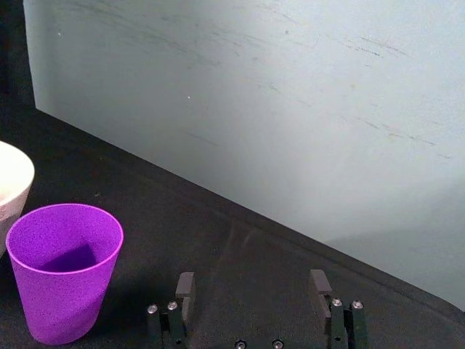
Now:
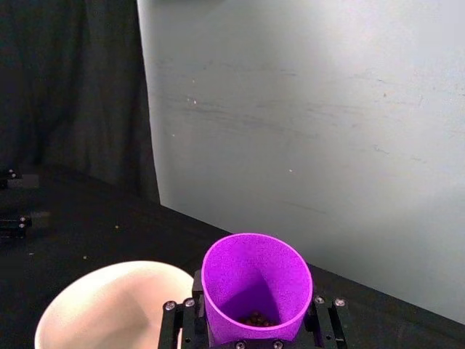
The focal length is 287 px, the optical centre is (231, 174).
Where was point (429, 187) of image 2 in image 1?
[307, 129]
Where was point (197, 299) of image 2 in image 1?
on the gripper
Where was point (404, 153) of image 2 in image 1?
[293, 94]
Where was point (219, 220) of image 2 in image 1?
[108, 143]
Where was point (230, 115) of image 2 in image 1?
[130, 23]
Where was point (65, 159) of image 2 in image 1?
out of view
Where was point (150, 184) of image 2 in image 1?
[22, 88]
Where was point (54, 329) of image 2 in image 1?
out of view
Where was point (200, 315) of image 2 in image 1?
on the gripper
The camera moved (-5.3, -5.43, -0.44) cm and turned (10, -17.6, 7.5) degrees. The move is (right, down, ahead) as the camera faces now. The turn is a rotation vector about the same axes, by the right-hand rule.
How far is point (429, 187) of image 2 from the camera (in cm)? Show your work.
In image 1: (307, 129)
Lens distortion: small
Without the rotation = (307, 129) rotated by (-10, 17.6, -7.5) degrees = (407, 160)
Shift in y = 160 - 187 = -27 px
Pixels from centre = 160 - 174 = -14 px
Depth = (focal length × move down - pixels from centre × move ahead) / shift = (287 × (-5.43) - (-14) × (-0.44)) / (-27) = (-1558.41 - 6.16) / (-27) = -1564.57 / (-27) = 57.9 cm
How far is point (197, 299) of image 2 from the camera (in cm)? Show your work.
In image 1: it moves with the camera, so can't triangulate
Depth ≈ 14.1 cm
